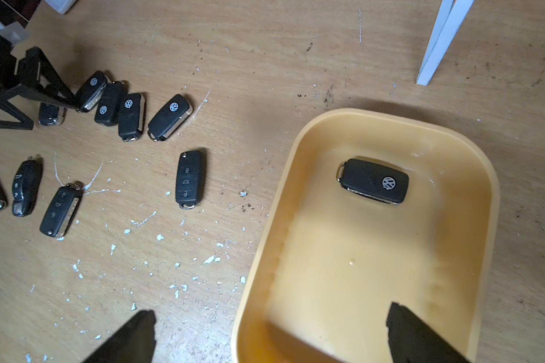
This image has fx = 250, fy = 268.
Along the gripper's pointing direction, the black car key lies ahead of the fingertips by 17 cm.
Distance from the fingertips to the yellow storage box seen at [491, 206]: 20 cm.
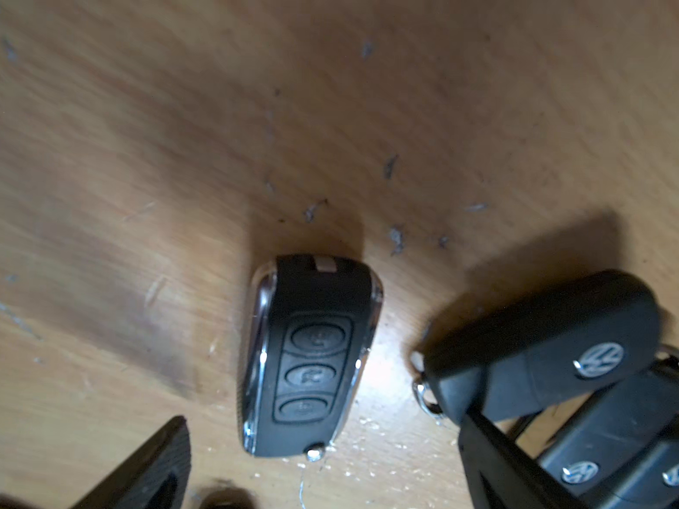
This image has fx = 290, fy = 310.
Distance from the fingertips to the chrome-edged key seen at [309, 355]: 3 cm.
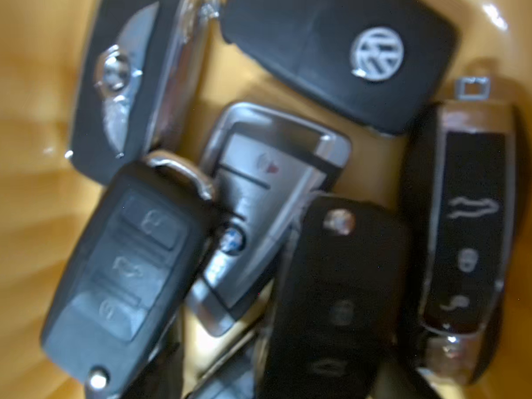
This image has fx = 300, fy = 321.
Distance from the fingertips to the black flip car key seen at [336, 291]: 3 cm.
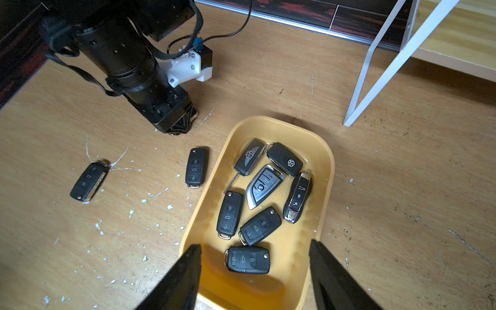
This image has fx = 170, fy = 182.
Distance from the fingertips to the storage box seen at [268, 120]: 21 cm.
